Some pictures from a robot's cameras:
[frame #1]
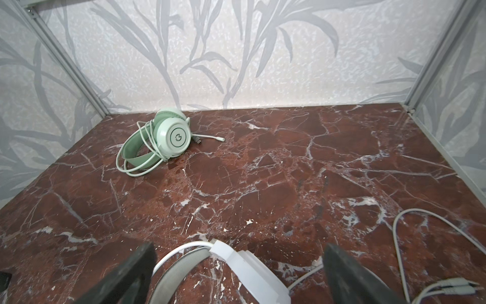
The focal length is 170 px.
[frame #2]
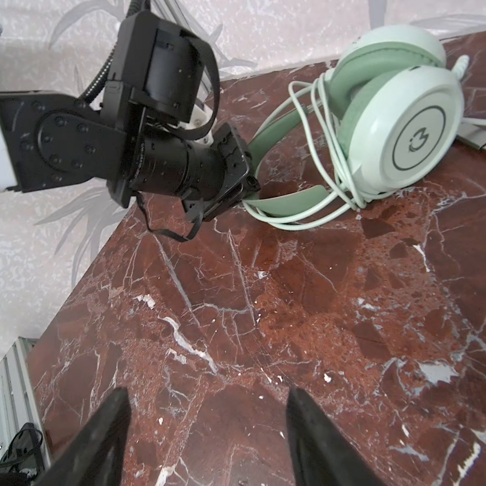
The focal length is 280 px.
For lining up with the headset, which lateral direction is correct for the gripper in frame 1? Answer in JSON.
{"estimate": "left"}
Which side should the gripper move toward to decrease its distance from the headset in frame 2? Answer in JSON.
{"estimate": "right"}
